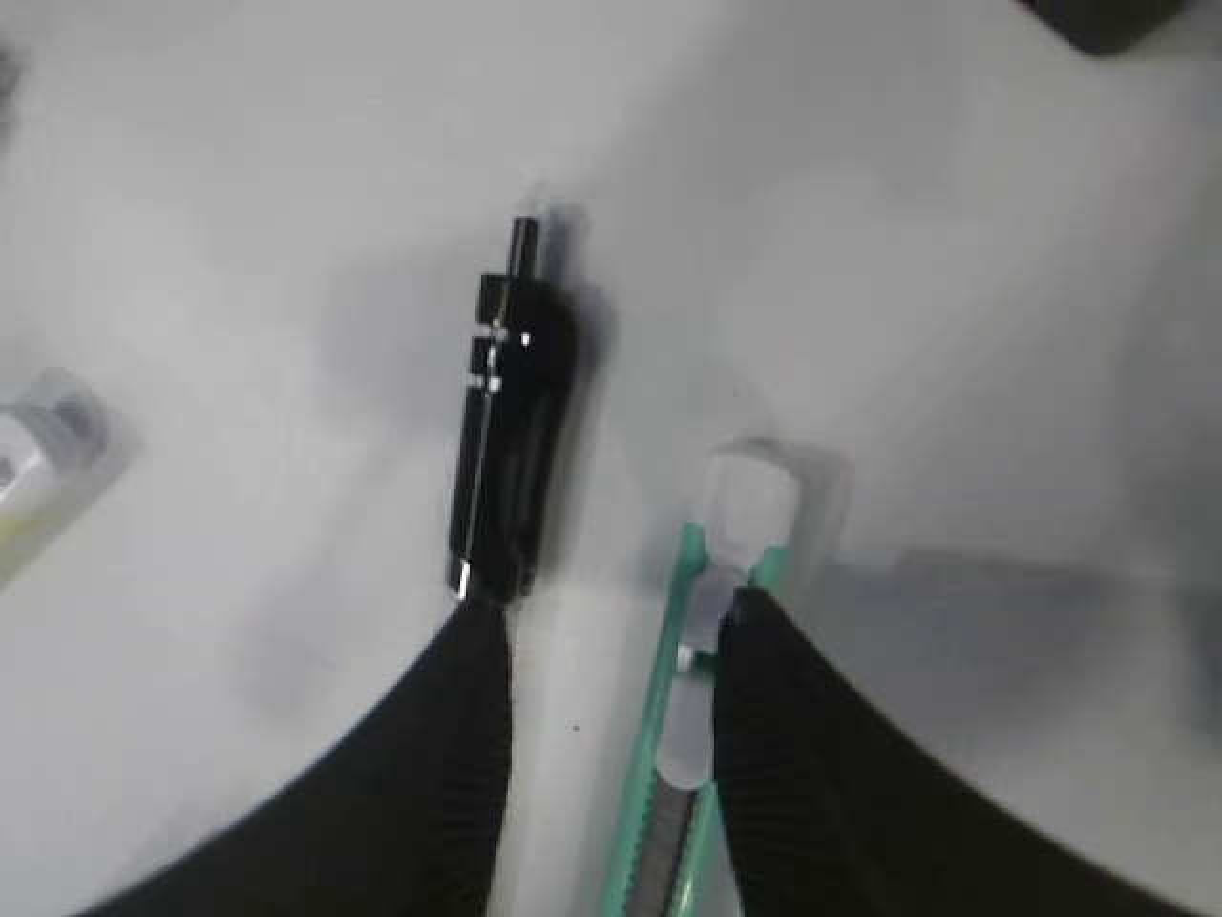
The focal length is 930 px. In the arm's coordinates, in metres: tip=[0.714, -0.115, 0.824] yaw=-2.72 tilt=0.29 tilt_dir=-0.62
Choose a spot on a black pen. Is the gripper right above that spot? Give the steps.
Black pen: at (506, 461)
Where the gripper would land: (627, 556)
Error right in the picture ≈ -0.017 m
Error up in the picture ≈ 0.016 m
Picture right, in the arm's axes = (cos(yaw), sin(yaw)) = (cos(-2.72), sin(-2.72)) = (-0.912, -0.409)
Picture up, in the arm's axes = (-sin(yaw), cos(yaw)) = (0.409, -0.912)
Move = error right × picture right + error up × picture up = -0.017 × (-0.912, -0.409) + 0.016 × (0.409, -0.912) = (0.022, -0.008) m
Goal = tip + move = (0.714, -0.115) + (0.022, -0.008) = (0.736, -0.123) m
Length of the move = √(0.022² + (-0.008)²) = 0.023 m
Lined up (within 0.02 m)? 0.023 ≥ 0.02, so no
